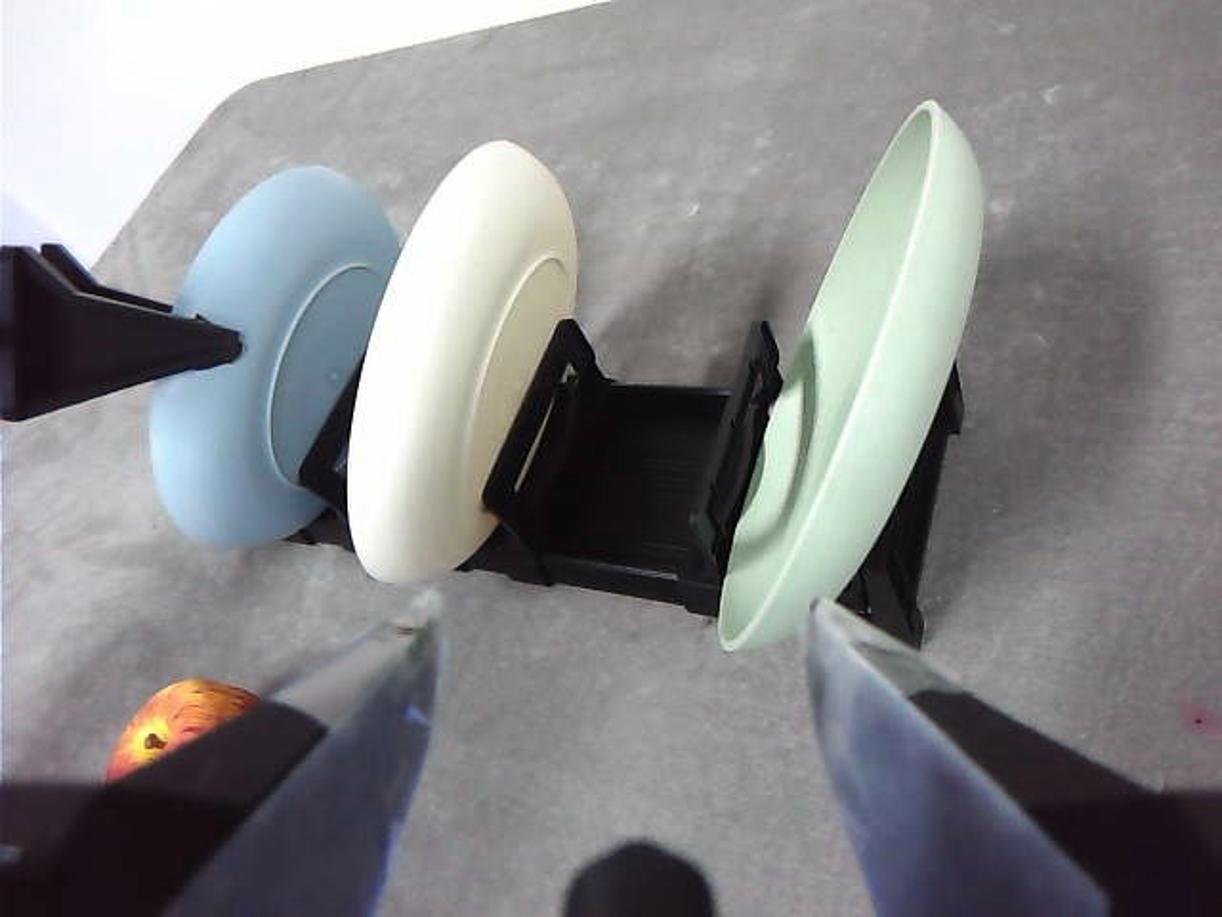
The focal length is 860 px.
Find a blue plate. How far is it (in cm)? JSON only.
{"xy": [291, 272], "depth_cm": 37.8}
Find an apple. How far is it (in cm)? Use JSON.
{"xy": [188, 707], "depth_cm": 39.0}
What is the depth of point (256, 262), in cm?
36.4
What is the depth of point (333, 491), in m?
0.447
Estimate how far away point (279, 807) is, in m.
0.080
